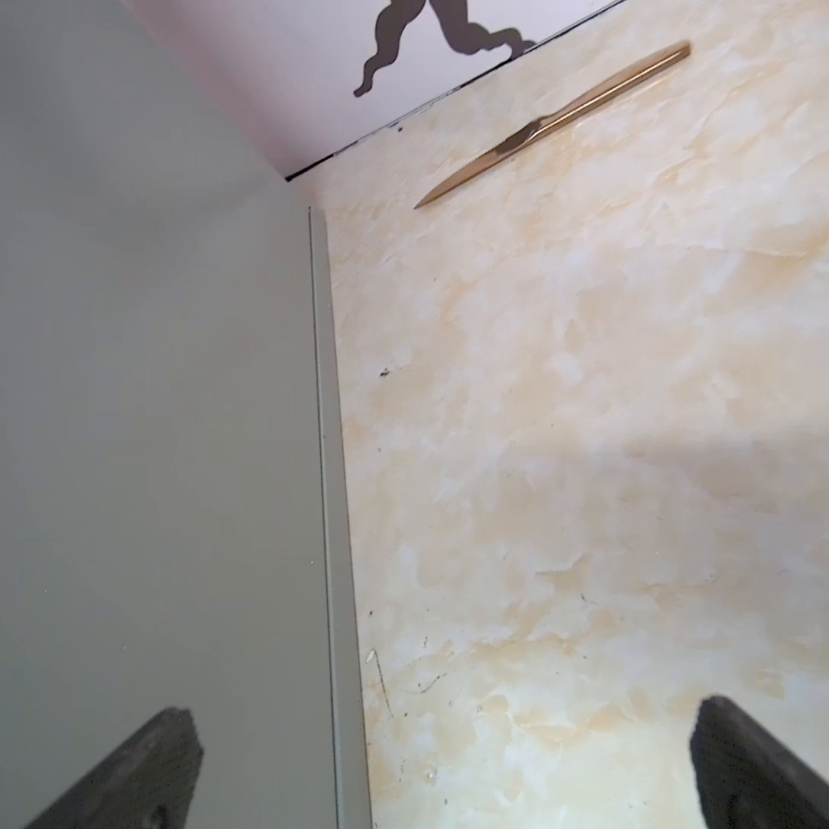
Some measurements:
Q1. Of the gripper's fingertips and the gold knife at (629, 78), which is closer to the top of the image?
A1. the gold knife at (629, 78)

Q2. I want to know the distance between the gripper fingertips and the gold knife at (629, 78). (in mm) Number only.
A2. 404

